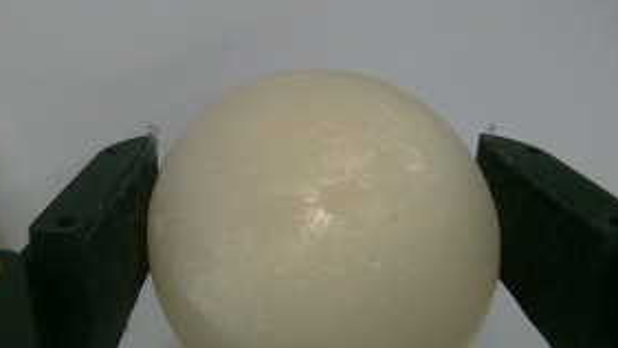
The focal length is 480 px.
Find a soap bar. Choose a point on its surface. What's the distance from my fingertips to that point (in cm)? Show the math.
Where the fingertips would meet: pixel (307, 170), depth: about 11.4 cm
Soap bar: pixel (326, 230), depth: about 7.4 cm
Forward = object depth - fingertip depth = 7.4 - 11.4 = -4.0 cm
Right of the fingertips: about 0.0 cm
Down from the fingertips: about 0.7 cm
Total distance = sqrt(forward^2 + right^2 + down^2) = sqrt((-4.0)^2 + 0.0^2 + 0.7^2) = 4.1 cm
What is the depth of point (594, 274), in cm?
6.7
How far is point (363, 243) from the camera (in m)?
0.07
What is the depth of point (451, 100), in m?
0.23
